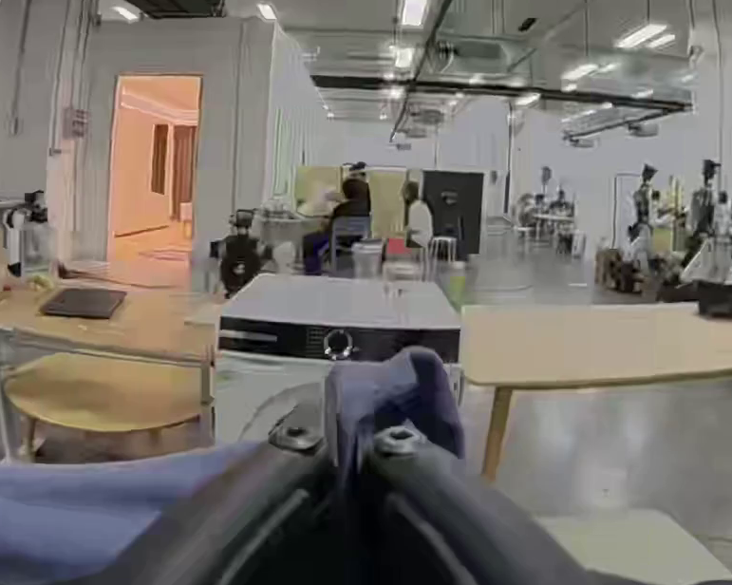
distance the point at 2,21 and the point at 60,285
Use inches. roughly 202.2 inches
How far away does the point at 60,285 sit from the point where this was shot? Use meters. roughly 1.670 meters
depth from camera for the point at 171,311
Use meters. roughly 1.640 meters
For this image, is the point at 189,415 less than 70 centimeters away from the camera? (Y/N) N
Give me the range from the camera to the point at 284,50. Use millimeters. roughly 6206 millimeters
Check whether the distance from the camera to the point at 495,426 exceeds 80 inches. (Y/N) N
